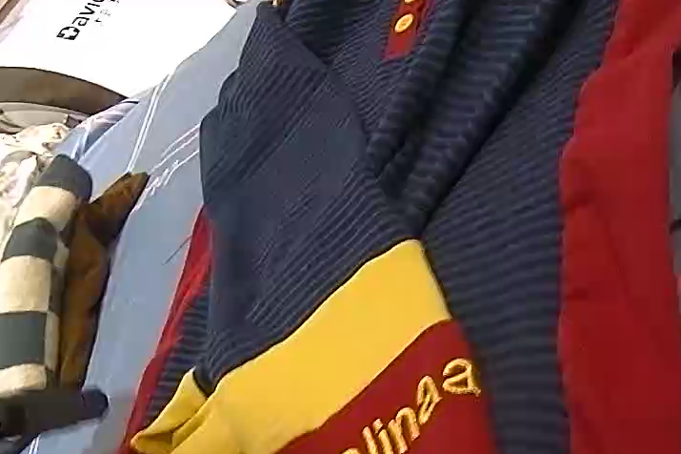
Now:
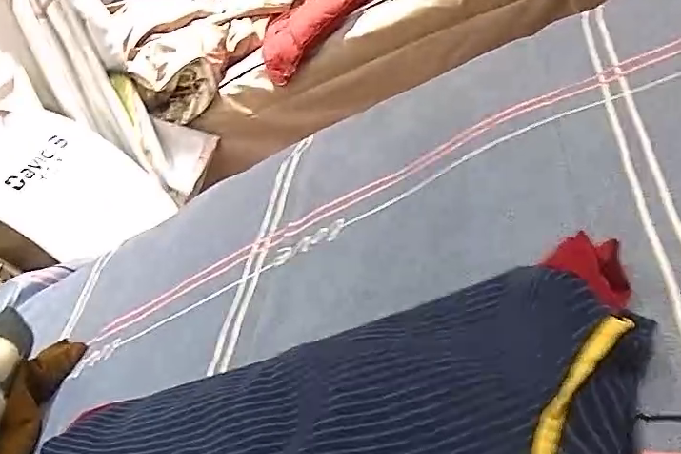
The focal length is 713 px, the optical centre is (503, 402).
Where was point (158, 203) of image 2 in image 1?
[221, 18]
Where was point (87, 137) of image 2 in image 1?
out of view
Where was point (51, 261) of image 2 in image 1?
[117, 98]
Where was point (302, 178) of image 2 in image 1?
out of view
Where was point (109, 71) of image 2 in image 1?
out of view
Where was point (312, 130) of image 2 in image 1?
out of view
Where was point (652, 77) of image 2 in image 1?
out of view
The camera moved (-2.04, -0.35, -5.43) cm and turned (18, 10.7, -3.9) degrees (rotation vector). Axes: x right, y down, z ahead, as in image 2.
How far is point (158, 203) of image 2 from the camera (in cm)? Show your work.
In image 1: (221, 18)
Lens distortion: too large to triangulate
Depth by eye ≈ 117.0 cm
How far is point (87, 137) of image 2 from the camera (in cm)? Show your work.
In image 1: out of view, so can't triangulate
Depth by eye ≈ 108.6 cm
